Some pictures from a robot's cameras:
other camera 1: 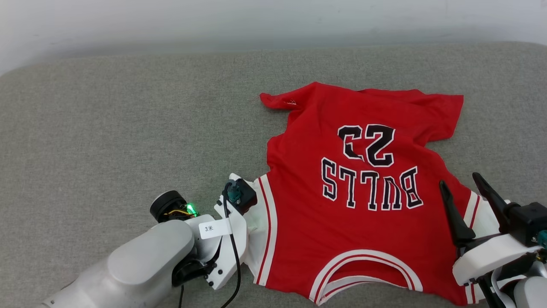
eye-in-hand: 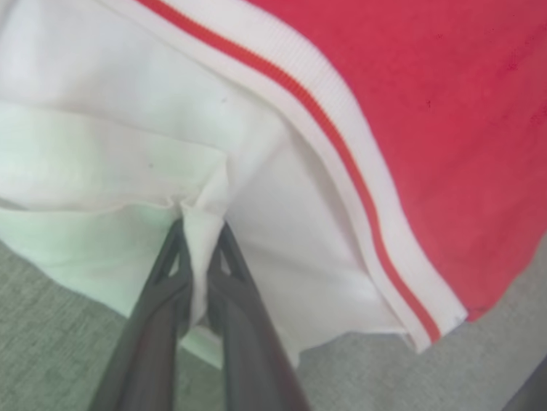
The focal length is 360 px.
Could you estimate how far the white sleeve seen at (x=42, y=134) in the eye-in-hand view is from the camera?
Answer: 77 mm
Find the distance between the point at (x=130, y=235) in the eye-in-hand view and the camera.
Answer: 87 mm
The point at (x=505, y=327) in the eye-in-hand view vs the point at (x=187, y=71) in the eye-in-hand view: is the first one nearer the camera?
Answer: nope
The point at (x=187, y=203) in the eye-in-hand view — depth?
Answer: 91 mm
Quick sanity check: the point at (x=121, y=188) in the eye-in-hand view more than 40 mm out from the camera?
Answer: yep
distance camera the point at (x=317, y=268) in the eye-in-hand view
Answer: 106 mm
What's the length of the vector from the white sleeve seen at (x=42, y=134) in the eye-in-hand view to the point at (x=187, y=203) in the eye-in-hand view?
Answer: 39 mm
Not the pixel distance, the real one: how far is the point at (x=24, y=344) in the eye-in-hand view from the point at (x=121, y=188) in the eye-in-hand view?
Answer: 49 mm
